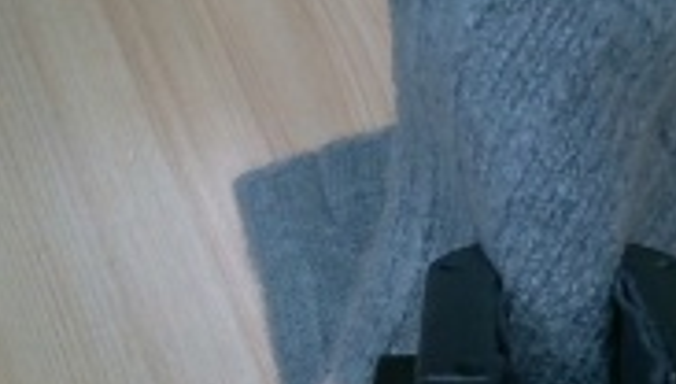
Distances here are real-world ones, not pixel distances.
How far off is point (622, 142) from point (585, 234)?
11 millimetres

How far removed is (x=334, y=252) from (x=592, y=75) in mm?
126

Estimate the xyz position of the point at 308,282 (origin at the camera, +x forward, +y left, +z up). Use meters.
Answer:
(0.205, 0.007, -0.023)

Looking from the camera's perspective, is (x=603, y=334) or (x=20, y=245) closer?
(x=603, y=334)

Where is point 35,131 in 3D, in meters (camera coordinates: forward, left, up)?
(0.251, 0.085, 0.017)

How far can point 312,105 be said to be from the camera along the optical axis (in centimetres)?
22.5

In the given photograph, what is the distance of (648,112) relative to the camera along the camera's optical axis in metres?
0.087

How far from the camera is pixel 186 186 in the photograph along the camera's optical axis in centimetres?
23.0

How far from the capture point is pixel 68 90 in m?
0.251

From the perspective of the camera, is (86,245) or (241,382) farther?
(86,245)

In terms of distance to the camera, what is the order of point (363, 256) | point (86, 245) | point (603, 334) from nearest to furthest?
point (603, 334) < point (363, 256) < point (86, 245)

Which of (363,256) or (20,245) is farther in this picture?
(20,245)

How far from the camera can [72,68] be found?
0.830 ft

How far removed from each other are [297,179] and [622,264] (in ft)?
0.441

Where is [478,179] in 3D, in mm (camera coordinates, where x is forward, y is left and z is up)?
(89, -16, 1)

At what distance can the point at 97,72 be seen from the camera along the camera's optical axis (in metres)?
0.250

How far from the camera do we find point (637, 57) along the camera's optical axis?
0.281 feet

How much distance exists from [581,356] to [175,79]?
179 mm

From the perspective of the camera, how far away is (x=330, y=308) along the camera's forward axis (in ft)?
0.658

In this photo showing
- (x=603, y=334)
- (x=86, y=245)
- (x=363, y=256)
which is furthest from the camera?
(x=86, y=245)

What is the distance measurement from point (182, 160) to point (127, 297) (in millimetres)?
40

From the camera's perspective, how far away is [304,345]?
0.202 m

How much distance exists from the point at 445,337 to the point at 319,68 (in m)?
0.158
